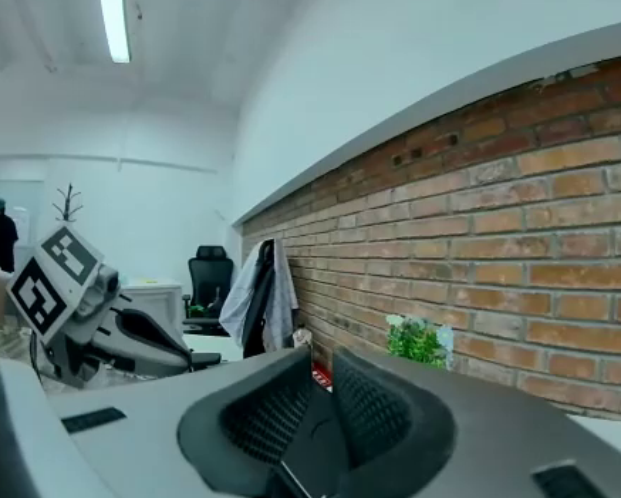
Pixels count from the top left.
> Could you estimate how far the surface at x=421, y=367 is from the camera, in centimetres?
8.0 centimetres
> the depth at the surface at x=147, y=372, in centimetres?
16.3 centimetres
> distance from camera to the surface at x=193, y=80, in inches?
88.2 inches
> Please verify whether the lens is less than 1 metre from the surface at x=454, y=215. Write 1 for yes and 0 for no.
1
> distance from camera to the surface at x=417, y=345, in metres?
0.414 metres
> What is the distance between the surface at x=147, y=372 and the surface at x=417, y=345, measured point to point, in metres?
0.468 metres
